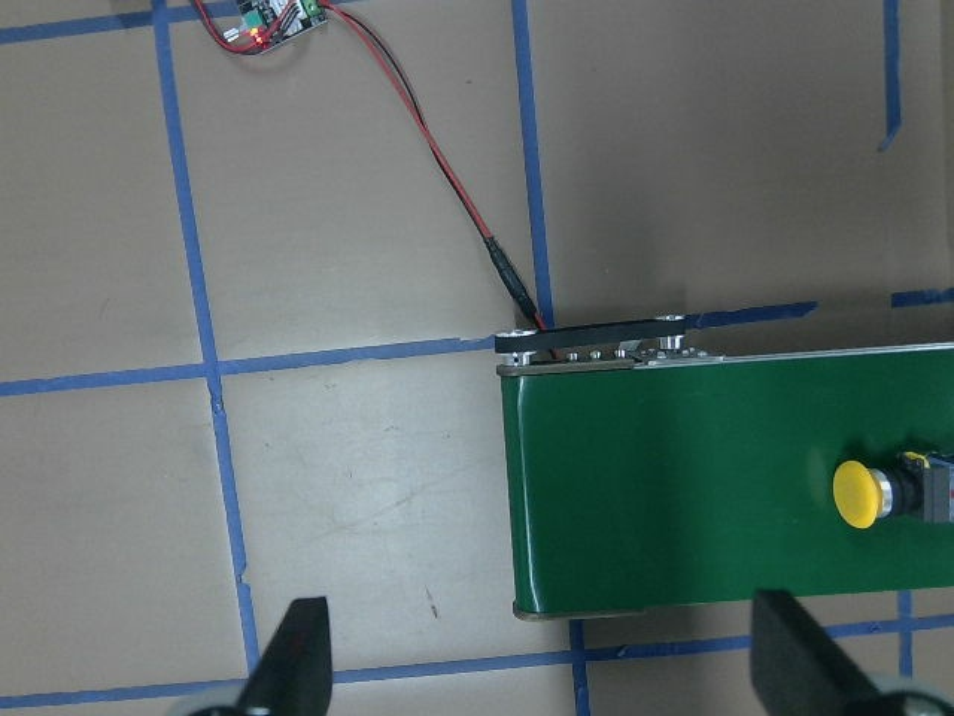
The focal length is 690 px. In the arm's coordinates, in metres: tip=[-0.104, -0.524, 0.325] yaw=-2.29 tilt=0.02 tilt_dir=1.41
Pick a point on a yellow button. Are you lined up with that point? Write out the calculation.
Yellow button: at (859, 500)
Going straight down, the gripper lands at: (509, 405)
Gap right in the image: about 0.204 m
Gap up in the image: about -0.054 m
Image right, in the arm's axes = (cos(yaw), sin(yaw)) = (cos(-2.29), sin(-2.29)) = (-0.659, -0.752)
Image up, in the arm's axes = (-sin(yaw), cos(yaw)) = (0.752, -0.659)
Move = gap right * image right + gap up * image up = 0.204 * (-0.659, -0.752) + (-0.054) * (0.752, -0.659) = (-0.175, -0.118) m
Goal = tip + move = (-0.104, -0.524) + (-0.175, -0.118) = (-0.279, -0.642) m
Distance to move = sqrt((-0.175)^2 + (-0.118)^2) = 0.211 m
Lined up (within 0.02 m)? 0.211 >= 0.02, so no
